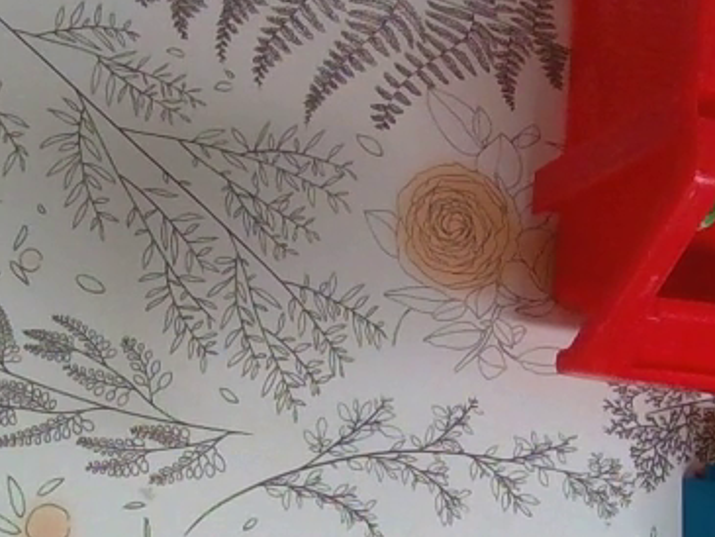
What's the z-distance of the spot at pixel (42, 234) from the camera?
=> About 7.9 inches.
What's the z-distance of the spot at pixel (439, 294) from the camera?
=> About 9.0 inches.
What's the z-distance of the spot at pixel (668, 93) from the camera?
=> About 6.9 inches.
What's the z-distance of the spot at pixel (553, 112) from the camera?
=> About 9.8 inches.
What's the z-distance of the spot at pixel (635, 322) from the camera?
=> About 7.4 inches.
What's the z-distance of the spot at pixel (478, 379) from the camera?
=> About 8.9 inches.
